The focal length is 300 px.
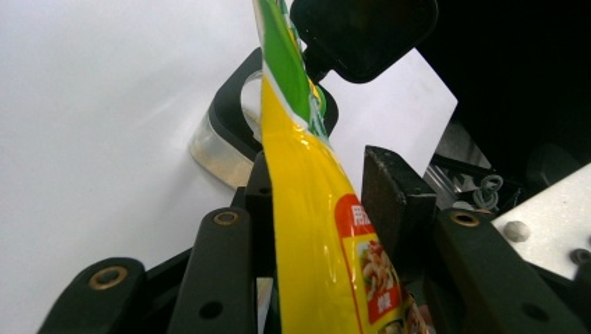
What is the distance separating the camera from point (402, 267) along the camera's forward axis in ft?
0.27

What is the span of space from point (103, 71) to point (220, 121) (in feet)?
0.39

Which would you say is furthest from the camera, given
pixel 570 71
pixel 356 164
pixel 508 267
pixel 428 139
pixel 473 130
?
pixel 473 130

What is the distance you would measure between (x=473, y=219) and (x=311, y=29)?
16.6 centimetres

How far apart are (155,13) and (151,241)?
189mm

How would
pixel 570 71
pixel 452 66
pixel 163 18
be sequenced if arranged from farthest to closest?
1. pixel 452 66
2. pixel 570 71
3. pixel 163 18

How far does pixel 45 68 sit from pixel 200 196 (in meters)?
0.14

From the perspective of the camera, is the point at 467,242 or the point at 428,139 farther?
the point at 428,139

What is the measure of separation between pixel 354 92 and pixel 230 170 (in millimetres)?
189

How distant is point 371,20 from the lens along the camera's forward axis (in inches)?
7.12

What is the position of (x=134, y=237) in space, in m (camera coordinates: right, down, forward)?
(-0.111, 0.048, 0.207)

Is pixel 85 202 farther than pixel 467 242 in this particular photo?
Yes

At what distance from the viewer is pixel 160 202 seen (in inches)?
8.66

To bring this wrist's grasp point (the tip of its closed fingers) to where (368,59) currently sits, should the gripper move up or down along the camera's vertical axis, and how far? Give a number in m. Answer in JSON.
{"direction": "up", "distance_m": 0.073}

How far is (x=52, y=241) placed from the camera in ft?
0.60

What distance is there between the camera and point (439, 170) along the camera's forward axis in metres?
1.42

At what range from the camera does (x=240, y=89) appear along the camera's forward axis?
0.18 meters

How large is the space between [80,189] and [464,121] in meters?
1.54

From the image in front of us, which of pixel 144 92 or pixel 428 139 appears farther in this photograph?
pixel 428 139

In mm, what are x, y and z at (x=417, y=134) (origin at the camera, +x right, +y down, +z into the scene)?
(154, -42, 382)

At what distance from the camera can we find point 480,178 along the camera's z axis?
1319 mm

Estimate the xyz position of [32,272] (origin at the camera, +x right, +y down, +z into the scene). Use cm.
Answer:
(-15.5, 6.2, 17.7)

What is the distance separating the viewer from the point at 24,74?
0.653 ft

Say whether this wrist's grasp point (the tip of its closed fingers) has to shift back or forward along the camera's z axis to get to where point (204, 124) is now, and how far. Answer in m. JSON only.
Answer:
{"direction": "forward", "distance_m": 0.109}

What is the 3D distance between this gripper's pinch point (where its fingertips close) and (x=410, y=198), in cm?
4.1

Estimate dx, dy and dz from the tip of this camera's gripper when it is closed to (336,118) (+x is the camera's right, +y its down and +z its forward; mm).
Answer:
(19, -36, 101)

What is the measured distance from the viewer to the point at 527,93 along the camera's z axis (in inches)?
44.45
